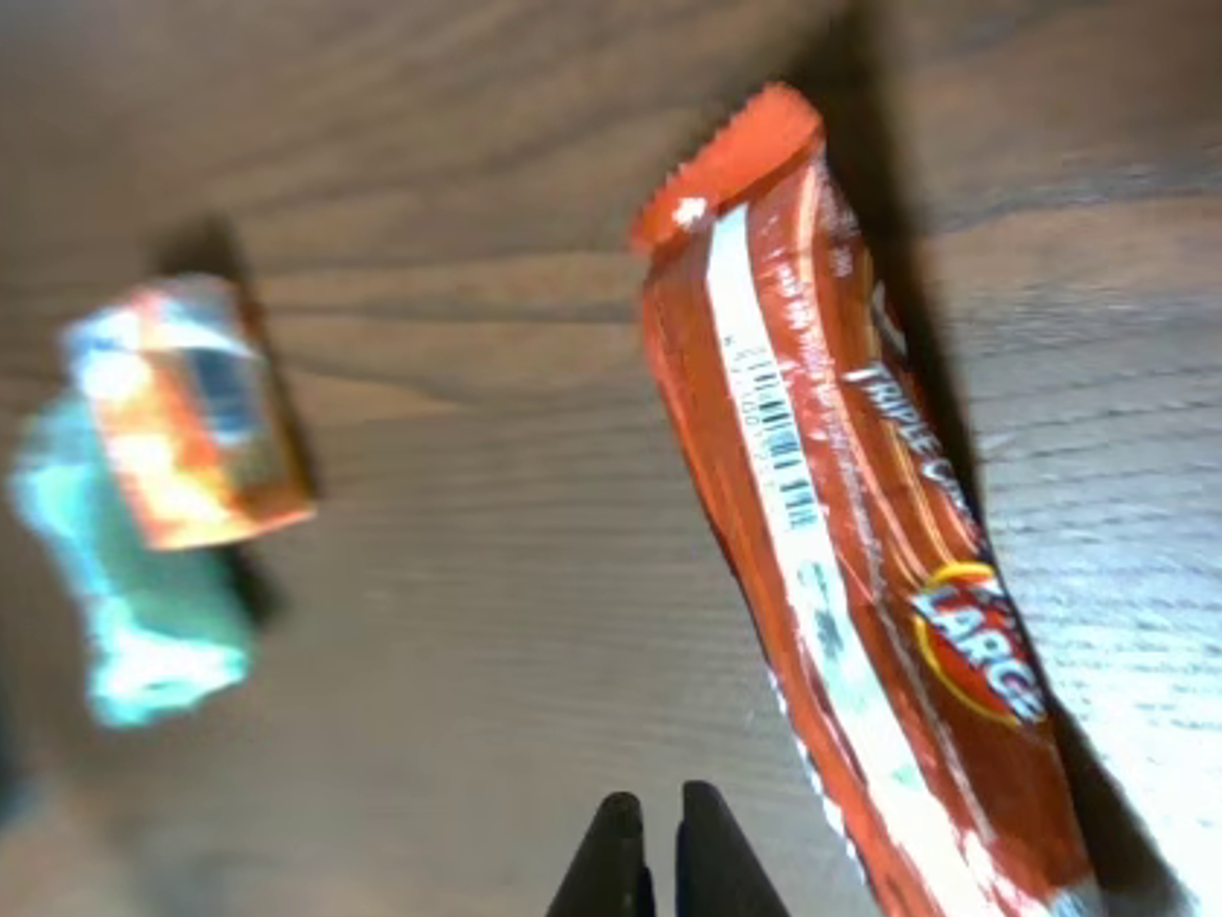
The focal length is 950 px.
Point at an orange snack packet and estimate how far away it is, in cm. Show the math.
Position in the image: (853, 540)
Endpoints: (763, 645), (989, 553)
Apparent span = sqrt((989 - 763)^2 + (645 - 553)^2) = 244 px
Real span ≈ 4.2 cm
Distance from the camera = focal length * real span / apparent span = 950 * 4.2 / 244 = 16.4 cm
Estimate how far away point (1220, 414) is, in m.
0.14
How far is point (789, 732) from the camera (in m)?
0.21
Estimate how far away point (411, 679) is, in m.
0.29
